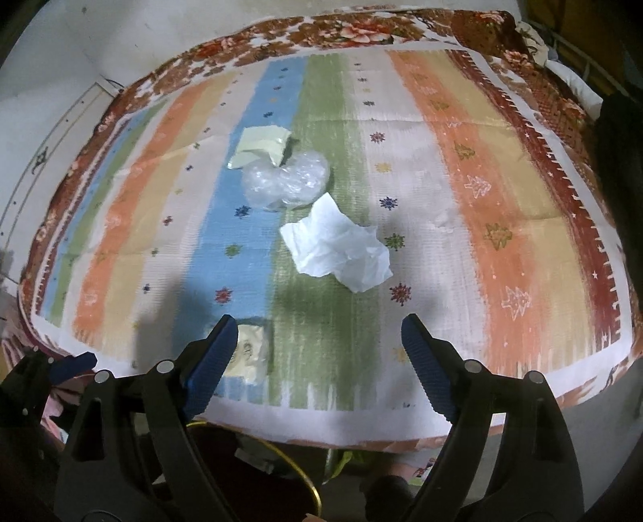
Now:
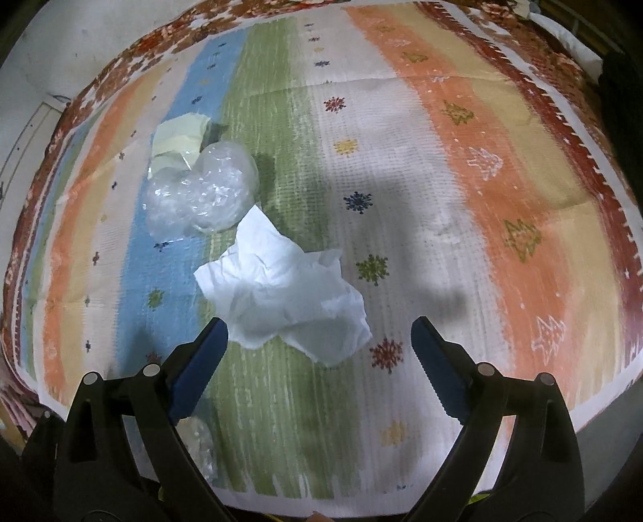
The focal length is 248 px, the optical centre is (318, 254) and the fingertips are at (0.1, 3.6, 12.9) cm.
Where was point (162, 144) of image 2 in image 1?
[251, 143]
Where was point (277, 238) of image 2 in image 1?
[338, 214]
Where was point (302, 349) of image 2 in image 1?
[346, 285]
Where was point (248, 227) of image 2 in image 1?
[320, 206]
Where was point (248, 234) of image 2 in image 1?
[319, 210]
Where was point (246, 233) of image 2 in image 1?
[317, 210]
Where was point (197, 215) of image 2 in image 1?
[290, 191]
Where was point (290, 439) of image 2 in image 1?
[328, 352]
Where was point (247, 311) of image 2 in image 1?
[313, 256]
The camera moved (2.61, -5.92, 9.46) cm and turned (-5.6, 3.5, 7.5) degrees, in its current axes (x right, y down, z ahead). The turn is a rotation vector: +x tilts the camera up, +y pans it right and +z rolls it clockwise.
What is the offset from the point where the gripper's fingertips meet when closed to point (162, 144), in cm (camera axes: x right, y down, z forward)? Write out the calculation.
Match in image 1: (251, 143)
Lens distortion: too large to triangulate
Depth ≈ 20.2 cm
Right of the camera ≈ -16.4 cm
Down from the camera ≈ -11.5 cm
Offset = (right, down, depth) − fingertips = (-16.4, -11.5, 20.2) − (0.1, 3.6, 12.9) = (-16.5, -15.1, 7.3) cm
Between the fingers? no
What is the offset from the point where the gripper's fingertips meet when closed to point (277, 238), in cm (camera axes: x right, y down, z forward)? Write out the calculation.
Match in image 1: (338, 214)
Lens distortion: small
Corrected for the turn = (338, 214) rotated by (5.6, -3.5, -7.5) degrees = (316, 188)
Shift in y = 188 − 238 = -50 px
Pixels from centre = 188 − 254 = -66 px
Depth = (focal length × move down − pixels from centre × move ahead) ÷ shift = (248 × (-5.92) − (-66) × 9.46) ÷ (-50) = (-1468.16 − (-624.36)) ÷ (-50) = -843.8 ÷ (-50) = 16.9 cm
Right of the camera = (x − centre x) × depth ÷ focal length = (277 − 318) × 16.9 ÷ 248 = -2.8 cm
Down from the camera = (y − centre y) × depth ÷ focal length = (238 − 254) × 16.9 ÷ 248 = -1.1 cm
Offset = (right, down, depth) − fingertips = (-2.8, -1.1, 16.9) − (0.1, 3.6, 12.9) = (-2.9, -4.7, 4.0) cm
Between the fingers? no
